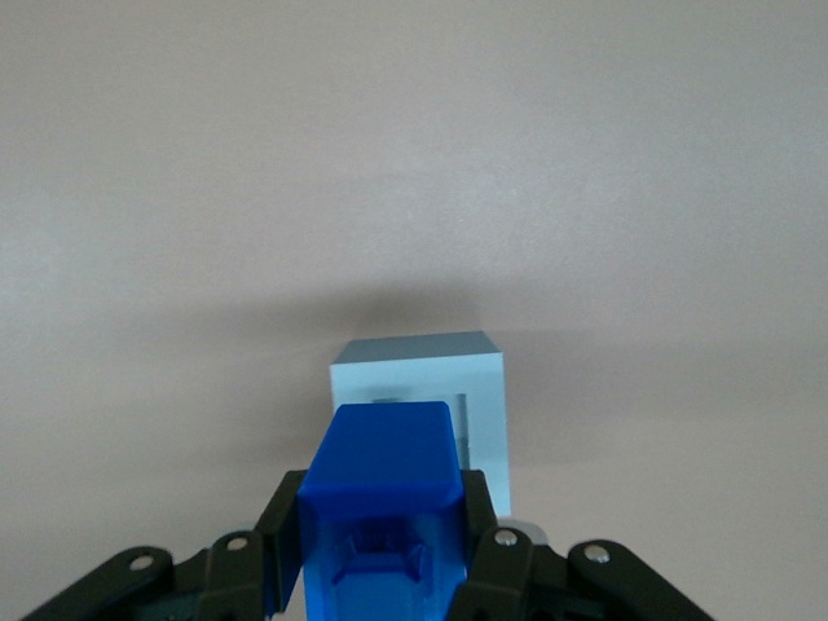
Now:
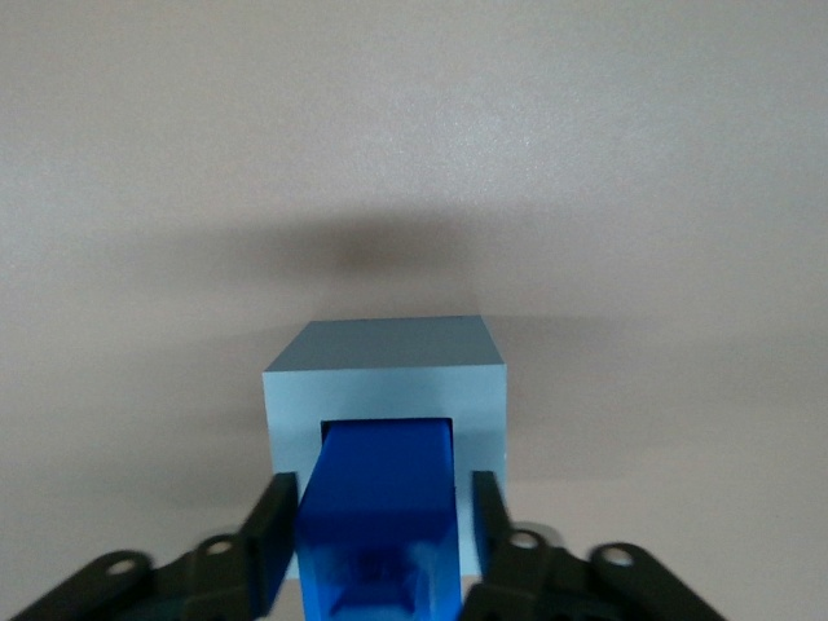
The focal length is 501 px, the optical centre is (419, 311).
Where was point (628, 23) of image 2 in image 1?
[584, 108]
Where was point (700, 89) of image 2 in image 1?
[640, 154]
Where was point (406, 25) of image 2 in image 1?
[423, 111]
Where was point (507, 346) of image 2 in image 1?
[504, 348]
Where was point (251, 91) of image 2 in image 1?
[308, 158]
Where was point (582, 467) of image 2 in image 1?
[569, 450]
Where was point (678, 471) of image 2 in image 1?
[647, 452]
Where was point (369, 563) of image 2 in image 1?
moved
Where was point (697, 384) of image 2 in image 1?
[657, 379]
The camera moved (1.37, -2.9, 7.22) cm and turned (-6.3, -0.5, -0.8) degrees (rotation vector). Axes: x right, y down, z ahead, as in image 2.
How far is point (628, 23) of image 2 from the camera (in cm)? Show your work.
In image 1: (584, 108)
Lens distortion: small
Without the rotation = (584, 108) rotated by (6.3, 0.5, 0.8) degrees = (601, 42)
Parallax in x = 601 − 628 = -27 px
Pixels from centre = 601 − 419 = 182 px
Depth = (focal length × move right − pixels from centre × move ahead) ÷ parallax = (501 × 1.37 − 182 × 7.22) ÷ (-27) = (686.37 − 1314.04) ÷ (-27) = -627.67 ÷ (-27) = 23.2 cm
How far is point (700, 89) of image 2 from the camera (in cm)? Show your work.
In image 1: (640, 154)
Lens distortion: small
Without the rotation = (640, 154) rotated by (6.3, 0.5, 0.8) degrees = (657, 94)
Parallax in x = 657 − 700 = -43 px
Pixels from centre = 657 − 419 = 238 px
Depth = (focal length × move right − pixels from centre × move ahead) ÷ parallax = (501 × 1.37 − 238 × 7.22) ÷ (-43) = (686.37 − 1718.36) ÷ (-43) = -1031.99 ÷ (-43) = 24.0 cm
